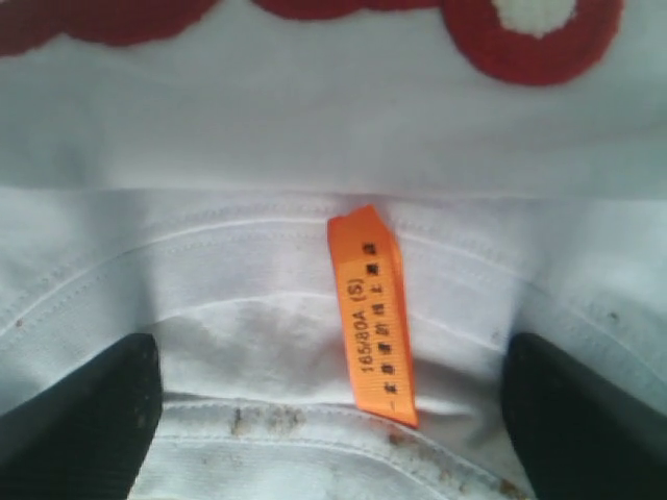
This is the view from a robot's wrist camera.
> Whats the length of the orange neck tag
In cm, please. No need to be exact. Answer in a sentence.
I'd put the orange neck tag at 5cm.
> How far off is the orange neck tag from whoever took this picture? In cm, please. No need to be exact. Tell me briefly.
Around 11cm.
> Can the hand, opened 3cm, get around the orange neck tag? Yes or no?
yes
